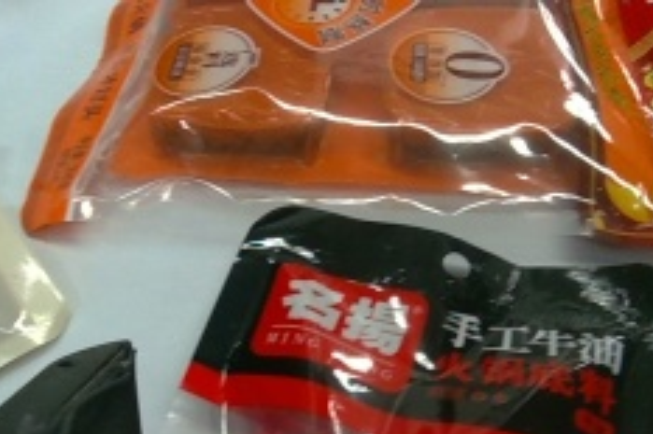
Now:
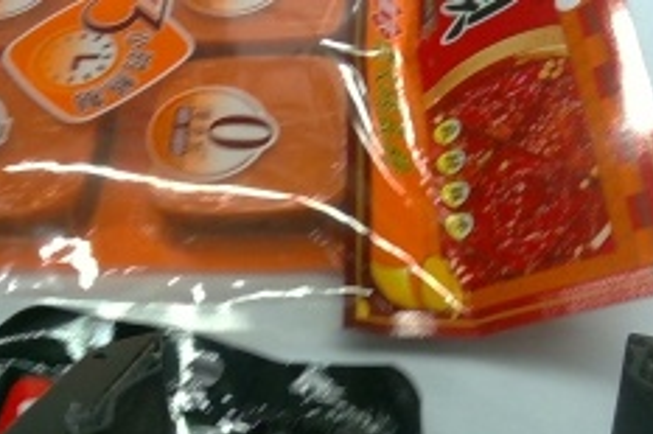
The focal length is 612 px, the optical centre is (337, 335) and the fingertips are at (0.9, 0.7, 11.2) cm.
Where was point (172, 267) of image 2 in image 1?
[410, 181]
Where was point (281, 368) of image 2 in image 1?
[524, 268]
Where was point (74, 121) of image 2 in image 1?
[319, 51]
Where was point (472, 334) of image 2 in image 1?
out of view
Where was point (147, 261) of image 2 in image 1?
[386, 175]
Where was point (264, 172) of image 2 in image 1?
[499, 99]
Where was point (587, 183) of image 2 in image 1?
out of view
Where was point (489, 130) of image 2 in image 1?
out of view
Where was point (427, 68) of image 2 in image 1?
[630, 26]
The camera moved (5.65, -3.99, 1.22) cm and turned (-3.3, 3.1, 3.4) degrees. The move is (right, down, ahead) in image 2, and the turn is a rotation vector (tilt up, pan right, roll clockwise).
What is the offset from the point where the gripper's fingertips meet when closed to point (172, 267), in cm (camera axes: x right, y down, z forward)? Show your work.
In image 1: (410, 181)
Lens distortion: small
Corrected for the turn = (410, 181) rotated by (3.3, -3.1, -3.4) degrees = (367, 141)
Shift in x = 367 - 172 = 195 px
Pixels from centre = 367 - 337 = 30 px
Depth = (focal length * move right - pixels from centre * move ahead) / shift = (612 * 5.65 - 30 * 1.22) / 195 = (3457.8 - 36.6) / 195 = 3421.2 / 195 = 17.5 cm
Right of the camera = (x - centre x) * depth / focal length = (172 - 337) * 17.5 / 612 = -4.7 cm
Down from the camera = (y - centre y) * depth / focal length = (267 - 335) * 17.5 / 612 = -1.9 cm
Offset = (right, down, depth) - fingertips = (-4.7, -1.9, 17.5) - (0.9, 0.7, 11.2) = (-5.6, -2.6, 6.3) cm
Would the fingertips close on that exact spot? no
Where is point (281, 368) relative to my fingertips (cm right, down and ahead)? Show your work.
In image 1: (524, 268)
Lens distortion: small
Corrected for the turn = (524, 268) rotated by (3.3, -3.1, -3.4) degrees = (484, 223)
Shift in x = 484 - 281 = 203 px
Pixels from centre = 484 - 337 = 147 px
Depth = (focal length * move right - pixels from centre * move ahead) / shift = (612 * 5.65 - 147 * 1.22) / 203 = (3457.8 - 179.34) / 203 = 3278.46 / 203 = 16.2 cm
Right of the camera = (x - centre x) * depth / focal length = (281 - 337) * 16.2 / 612 = -1.5 cm
Down from the camera = (y - centre y) * depth / focal length = (368 - 335) * 16.2 / 612 = 0.9 cm
Offset = (right, down, depth) - fingertips = (-1.5, 0.9, 16.2) - (0.9, 0.7, 11.2) = (-2.4, 0.2, 5.0) cm
Would the fingertips close on that exact spot? no
